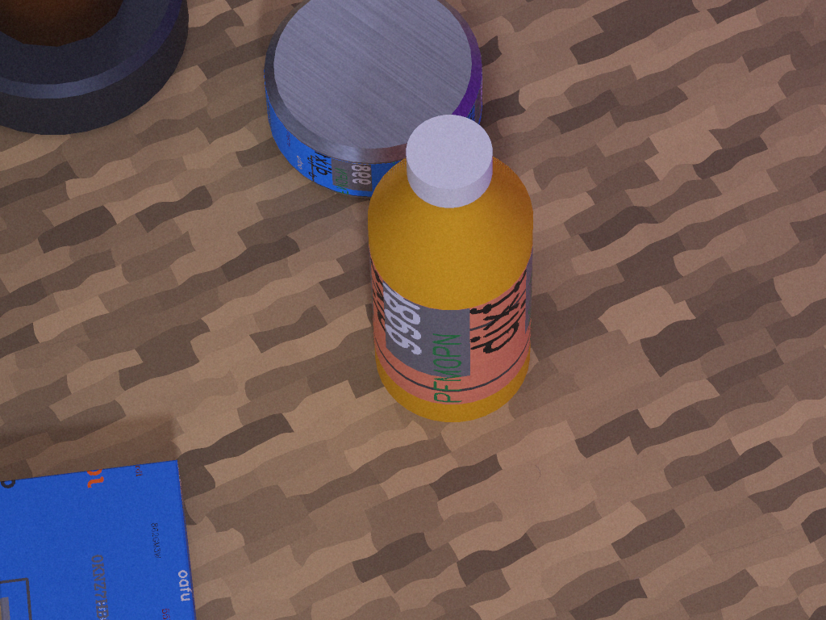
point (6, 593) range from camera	1.3 metres
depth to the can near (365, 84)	1.4 metres
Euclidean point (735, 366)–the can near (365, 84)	0.2 metres
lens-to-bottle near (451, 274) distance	1.3 metres
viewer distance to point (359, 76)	1.4 metres
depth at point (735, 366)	1.4 metres
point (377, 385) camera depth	1.4 metres
